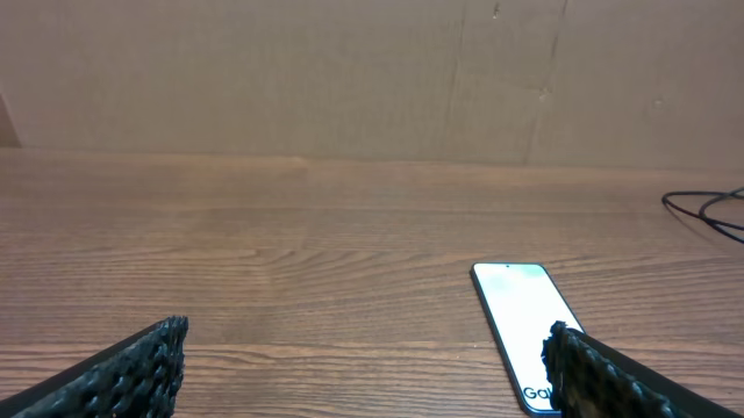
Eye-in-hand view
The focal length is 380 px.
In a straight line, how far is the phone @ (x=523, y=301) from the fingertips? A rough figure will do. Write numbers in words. two hundred eighty-three millimetres
